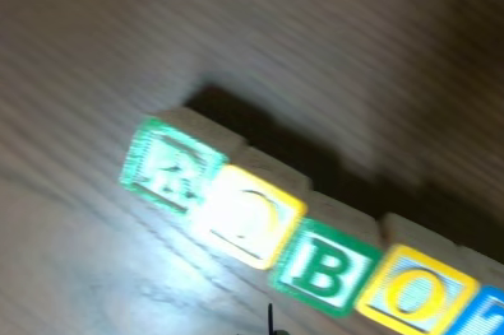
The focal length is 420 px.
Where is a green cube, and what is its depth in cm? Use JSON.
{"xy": [183, 147], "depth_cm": 13.5}
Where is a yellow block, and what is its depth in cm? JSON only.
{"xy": [419, 292], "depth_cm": 13.5}
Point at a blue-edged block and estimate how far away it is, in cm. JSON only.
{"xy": [503, 331], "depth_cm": 13.4}
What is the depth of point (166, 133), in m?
0.135
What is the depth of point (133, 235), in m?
0.187
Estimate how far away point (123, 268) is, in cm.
19.4
